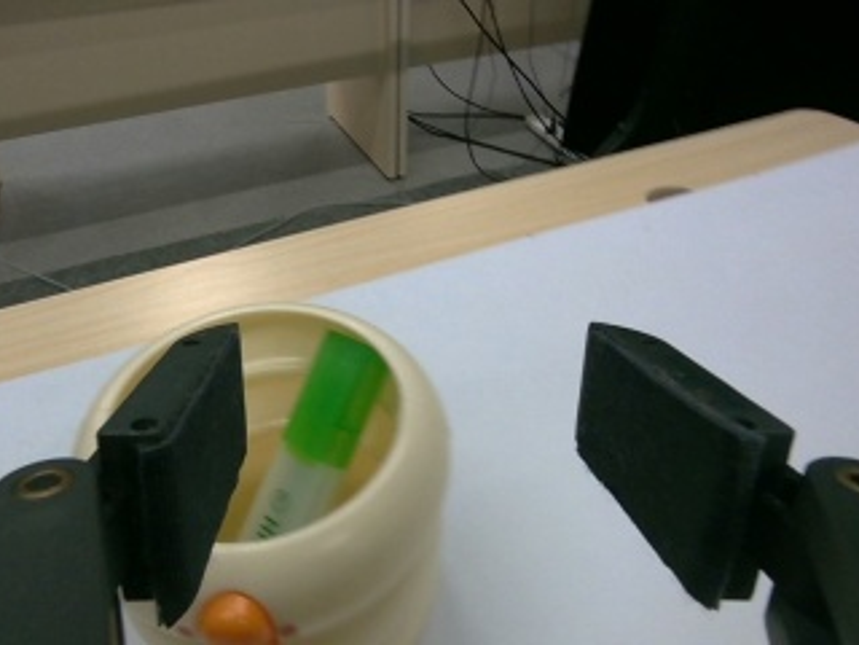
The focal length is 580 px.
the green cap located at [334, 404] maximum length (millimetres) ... 38
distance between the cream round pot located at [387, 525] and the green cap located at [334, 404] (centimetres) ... 5
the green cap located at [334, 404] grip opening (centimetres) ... 2
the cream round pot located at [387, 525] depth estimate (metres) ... 0.13
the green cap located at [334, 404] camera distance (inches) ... 7
